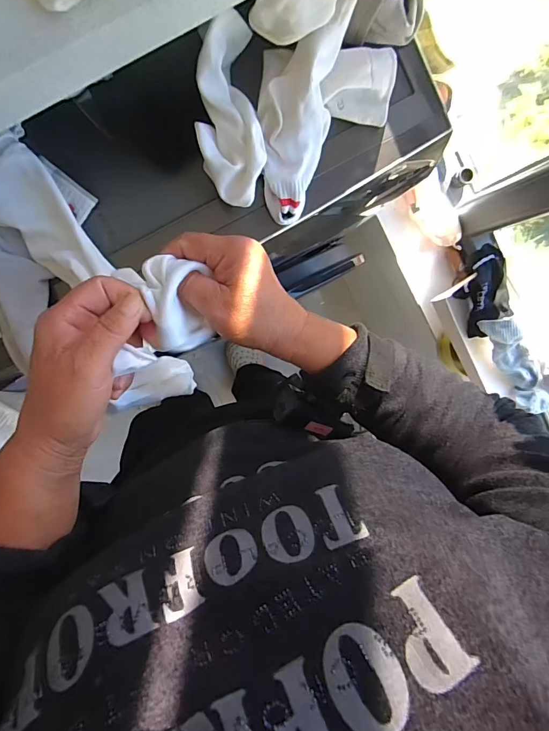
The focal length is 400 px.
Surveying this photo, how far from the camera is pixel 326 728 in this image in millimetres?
153

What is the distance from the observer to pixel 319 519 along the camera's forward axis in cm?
22.1

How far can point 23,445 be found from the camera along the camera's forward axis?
9.96 inches

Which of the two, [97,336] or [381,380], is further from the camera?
[381,380]

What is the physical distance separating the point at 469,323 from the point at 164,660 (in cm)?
74.3

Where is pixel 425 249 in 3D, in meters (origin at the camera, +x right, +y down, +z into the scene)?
(0.308, -0.238, 0.809)

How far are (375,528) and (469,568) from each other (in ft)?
0.158

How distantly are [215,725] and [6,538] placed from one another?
17.0cm

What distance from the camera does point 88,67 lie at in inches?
11.08

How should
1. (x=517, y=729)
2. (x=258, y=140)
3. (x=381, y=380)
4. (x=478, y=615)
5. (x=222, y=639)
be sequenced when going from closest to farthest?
(x=517, y=729) < (x=478, y=615) < (x=222, y=639) < (x=381, y=380) < (x=258, y=140)

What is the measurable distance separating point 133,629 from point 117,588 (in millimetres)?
26

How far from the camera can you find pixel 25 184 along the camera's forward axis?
37.7 centimetres

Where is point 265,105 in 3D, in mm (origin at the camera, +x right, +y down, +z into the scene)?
(-8, -245, 371)

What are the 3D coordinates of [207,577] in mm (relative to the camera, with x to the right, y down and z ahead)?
(-33, 105, 204)

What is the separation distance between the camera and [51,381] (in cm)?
24.6

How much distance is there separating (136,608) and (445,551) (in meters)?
0.150

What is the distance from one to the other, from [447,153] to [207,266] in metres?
0.692

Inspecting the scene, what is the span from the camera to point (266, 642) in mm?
180

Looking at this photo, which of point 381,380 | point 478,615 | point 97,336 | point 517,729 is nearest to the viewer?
point 517,729

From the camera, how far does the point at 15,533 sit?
0.251 meters

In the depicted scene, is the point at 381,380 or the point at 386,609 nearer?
the point at 386,609

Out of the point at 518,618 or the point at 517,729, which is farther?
the point at 518,618

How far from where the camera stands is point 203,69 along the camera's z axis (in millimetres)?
345
